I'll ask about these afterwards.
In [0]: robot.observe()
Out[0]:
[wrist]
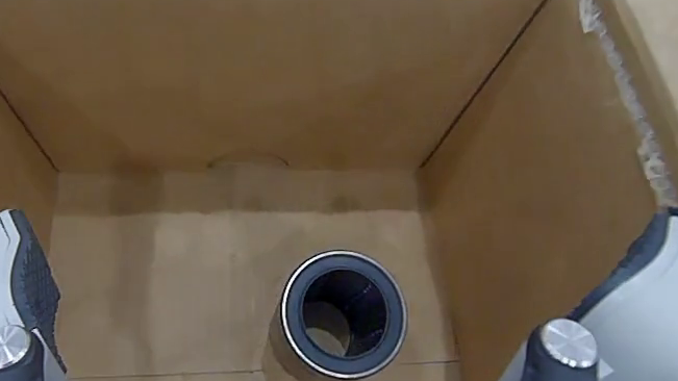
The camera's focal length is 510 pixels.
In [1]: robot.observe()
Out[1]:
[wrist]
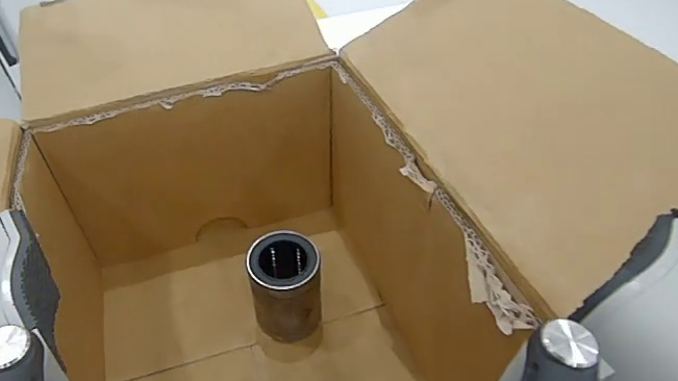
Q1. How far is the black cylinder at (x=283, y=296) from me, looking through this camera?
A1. 33.9 centimeters

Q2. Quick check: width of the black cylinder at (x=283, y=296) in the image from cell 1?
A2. 4.8 centimeters

